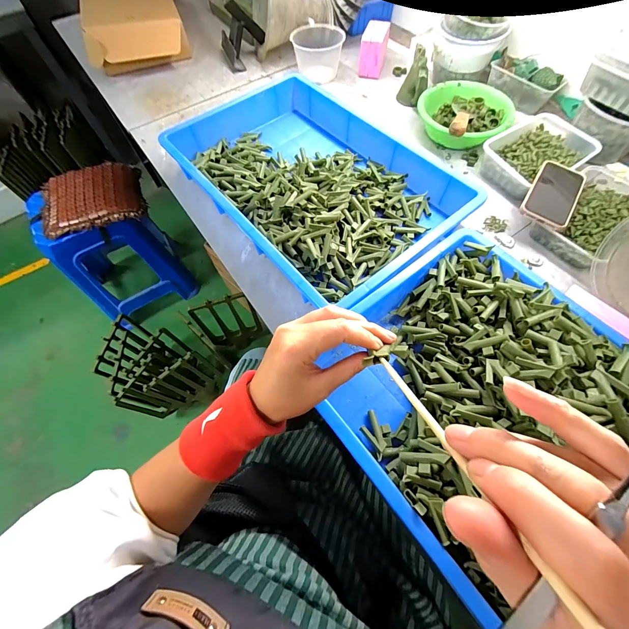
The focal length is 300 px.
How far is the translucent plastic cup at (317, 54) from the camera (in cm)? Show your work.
Endpoints: (318, 23), (318, 84)
Physical size ≈ 17.3 cm
Size in pixels = 84 - 23 = 61 px
Distance from the camera = focal length · physical size / size in pixels = 300 · 17.3 / 61 = 85.1 cm
